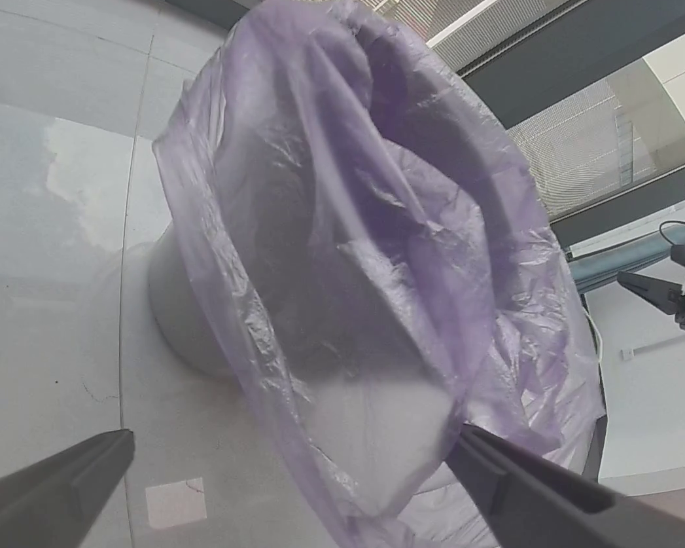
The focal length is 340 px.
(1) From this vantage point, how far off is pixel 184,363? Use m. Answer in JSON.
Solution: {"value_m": 0.262}
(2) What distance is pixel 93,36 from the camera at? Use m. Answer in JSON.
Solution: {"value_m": 0.268}
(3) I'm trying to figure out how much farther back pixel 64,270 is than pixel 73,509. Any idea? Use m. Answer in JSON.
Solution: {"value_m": 0.156}
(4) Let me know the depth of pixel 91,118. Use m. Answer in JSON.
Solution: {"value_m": 0.252}
